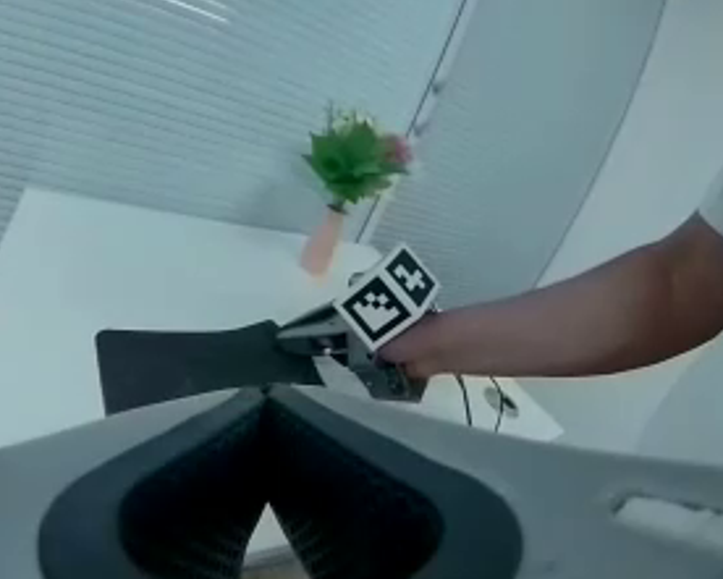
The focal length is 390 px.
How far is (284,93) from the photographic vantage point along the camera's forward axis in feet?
2.35

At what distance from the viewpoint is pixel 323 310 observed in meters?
0.50

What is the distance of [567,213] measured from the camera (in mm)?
1670

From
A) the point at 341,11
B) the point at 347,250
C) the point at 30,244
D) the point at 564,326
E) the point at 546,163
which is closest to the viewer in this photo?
the point at 564,326

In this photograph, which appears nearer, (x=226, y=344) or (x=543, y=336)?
(x=543, y=336)

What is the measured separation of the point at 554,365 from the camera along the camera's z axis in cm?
40.8

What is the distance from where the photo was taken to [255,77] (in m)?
0.66

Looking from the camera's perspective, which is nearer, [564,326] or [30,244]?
[564,326]

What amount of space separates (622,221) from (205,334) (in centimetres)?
183.9

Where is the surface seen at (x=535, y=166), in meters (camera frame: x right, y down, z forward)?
(0.629, -0.406, 1.347)

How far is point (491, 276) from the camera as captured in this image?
158.2cm

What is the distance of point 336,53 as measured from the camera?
724mm

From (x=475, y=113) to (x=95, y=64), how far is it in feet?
3.16

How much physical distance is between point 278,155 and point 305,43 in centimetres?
24.6

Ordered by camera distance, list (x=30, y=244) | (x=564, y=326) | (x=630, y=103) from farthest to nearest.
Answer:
(x=630, y=103)
(x=30, y=244)
(x=564, y=326)

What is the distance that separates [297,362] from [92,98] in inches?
22.18

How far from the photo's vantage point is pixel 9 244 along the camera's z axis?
416 mm

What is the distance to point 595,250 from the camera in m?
1.76

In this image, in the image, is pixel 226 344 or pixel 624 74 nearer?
pixel 226 344

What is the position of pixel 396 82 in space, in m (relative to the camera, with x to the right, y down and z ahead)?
(0.099, -0.474, 0.847)

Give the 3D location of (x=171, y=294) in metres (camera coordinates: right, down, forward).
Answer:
(-0.267, 0.016, 0.529)

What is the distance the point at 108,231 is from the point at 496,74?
105.7 centimetres

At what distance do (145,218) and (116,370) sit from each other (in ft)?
1.26
